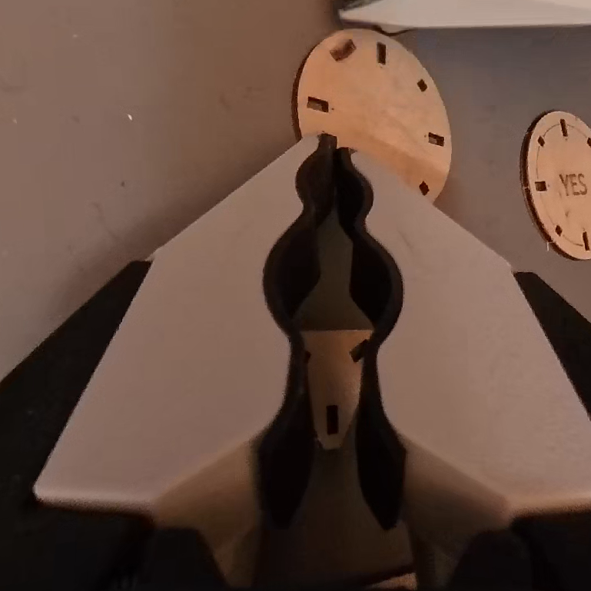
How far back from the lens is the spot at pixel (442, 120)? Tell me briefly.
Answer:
Somewhere near 17.3cm.
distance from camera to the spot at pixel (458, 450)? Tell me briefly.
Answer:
Close to 7.1cm.
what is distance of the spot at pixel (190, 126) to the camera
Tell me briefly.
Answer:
The depth is 13.3cm.
